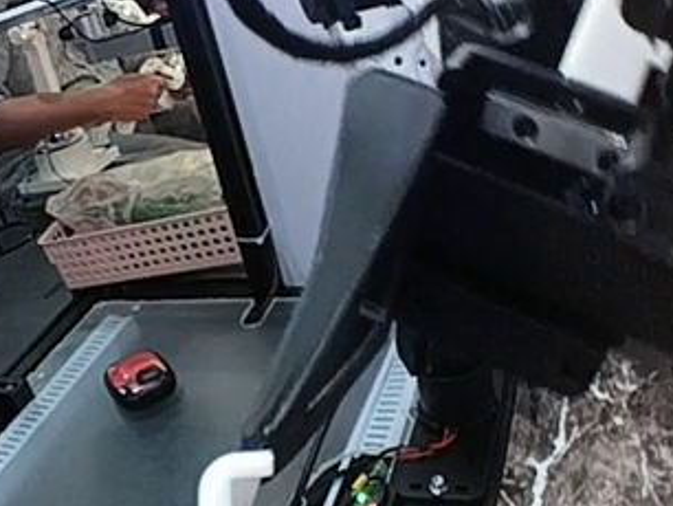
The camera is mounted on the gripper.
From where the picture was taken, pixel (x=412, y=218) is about 153 mm away.
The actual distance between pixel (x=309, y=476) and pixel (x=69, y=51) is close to 958 mm.
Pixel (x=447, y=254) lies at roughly 182 mm from the camera.
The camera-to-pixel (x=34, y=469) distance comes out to 654 mm.
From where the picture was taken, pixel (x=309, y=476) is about 595 mm away.
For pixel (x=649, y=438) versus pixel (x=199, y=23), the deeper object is pixel (x=199, y=23).
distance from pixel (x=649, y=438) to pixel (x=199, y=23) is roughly 561 mm
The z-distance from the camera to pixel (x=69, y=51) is 1246 mm.
